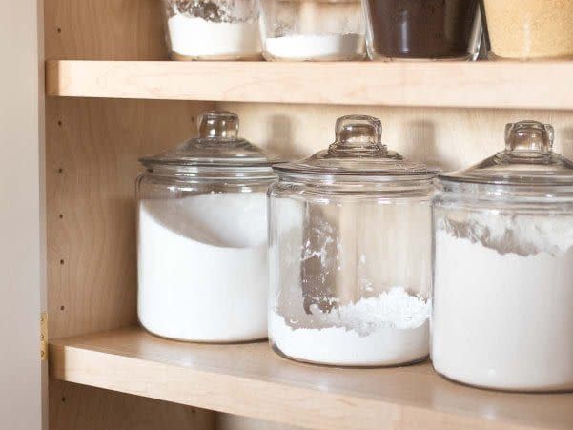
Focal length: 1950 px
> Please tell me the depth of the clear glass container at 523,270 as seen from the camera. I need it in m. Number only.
1.87
